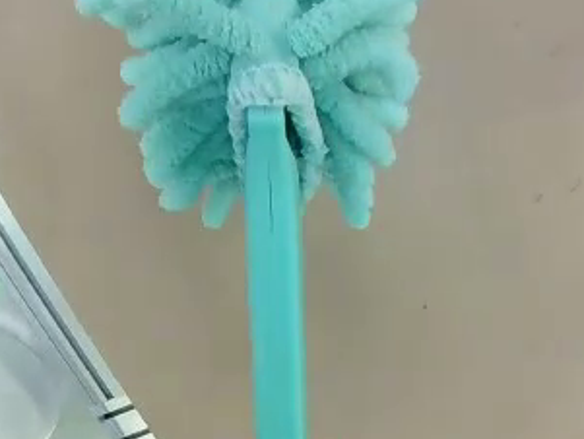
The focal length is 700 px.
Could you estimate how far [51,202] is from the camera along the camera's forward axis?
0.341 metres

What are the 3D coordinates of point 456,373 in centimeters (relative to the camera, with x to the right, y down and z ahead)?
(10.3, 9.4, 41.7)

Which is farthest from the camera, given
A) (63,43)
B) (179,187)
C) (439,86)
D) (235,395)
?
(235,395)

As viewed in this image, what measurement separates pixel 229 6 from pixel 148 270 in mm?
265

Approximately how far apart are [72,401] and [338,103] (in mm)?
492

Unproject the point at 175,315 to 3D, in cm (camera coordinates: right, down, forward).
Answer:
(-6.4, 5.2, 37.6)

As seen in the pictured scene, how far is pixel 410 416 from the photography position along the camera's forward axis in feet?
1.398

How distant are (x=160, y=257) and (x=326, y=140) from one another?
9.73 inches

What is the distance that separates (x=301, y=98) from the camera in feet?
0.372

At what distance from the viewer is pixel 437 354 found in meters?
0.410

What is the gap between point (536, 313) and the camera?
408 millimetres

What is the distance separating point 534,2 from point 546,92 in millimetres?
48

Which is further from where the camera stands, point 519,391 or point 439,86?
point 519,391

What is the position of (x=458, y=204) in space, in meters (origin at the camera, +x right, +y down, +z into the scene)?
(0.091, -0.009, 0.373)

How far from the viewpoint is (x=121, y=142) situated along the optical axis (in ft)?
1.101

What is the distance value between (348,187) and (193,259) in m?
0.241

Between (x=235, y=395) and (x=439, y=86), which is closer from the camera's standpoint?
(x=439, y=86)

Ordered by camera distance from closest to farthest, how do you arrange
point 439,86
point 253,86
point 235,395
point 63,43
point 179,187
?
1. point 253,86
2. point 179,187
3. point 63,43
4. point 439,86
5. point 235,395

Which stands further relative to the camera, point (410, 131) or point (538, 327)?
point (538, 327)

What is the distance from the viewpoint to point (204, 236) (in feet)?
1.181

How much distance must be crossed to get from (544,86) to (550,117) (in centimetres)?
1.8

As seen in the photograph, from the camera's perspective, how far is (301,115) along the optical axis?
0.115 m

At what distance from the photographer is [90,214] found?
346 millimetres
